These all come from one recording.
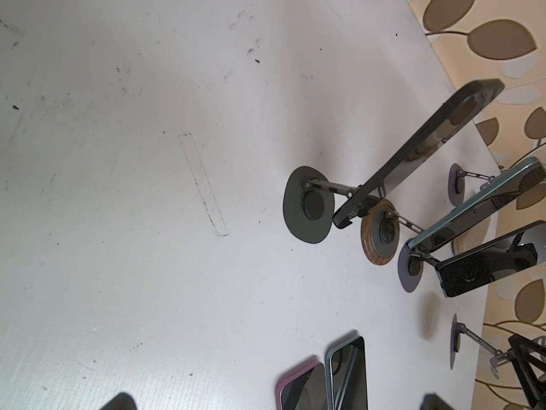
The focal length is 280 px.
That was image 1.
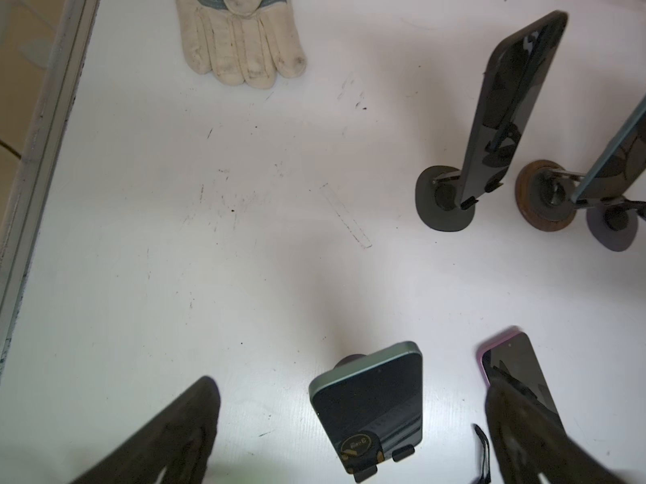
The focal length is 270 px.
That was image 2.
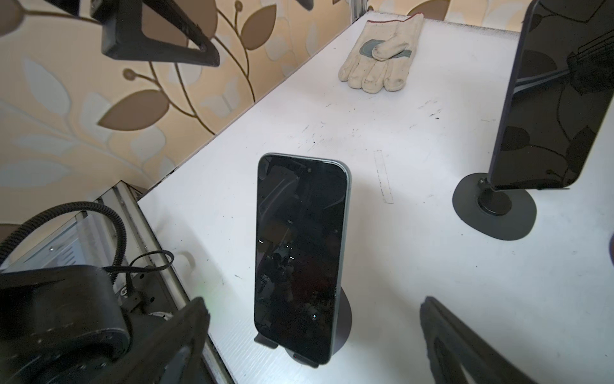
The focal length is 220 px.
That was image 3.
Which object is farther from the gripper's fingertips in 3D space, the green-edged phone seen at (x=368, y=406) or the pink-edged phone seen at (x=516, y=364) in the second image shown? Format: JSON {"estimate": "pink-edged phone"}
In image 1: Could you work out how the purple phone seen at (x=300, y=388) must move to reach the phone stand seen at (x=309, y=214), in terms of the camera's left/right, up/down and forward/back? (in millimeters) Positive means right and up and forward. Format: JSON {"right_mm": 10, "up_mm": 185, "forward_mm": 3}
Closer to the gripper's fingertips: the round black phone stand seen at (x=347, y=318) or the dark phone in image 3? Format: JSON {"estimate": "dark phone"}
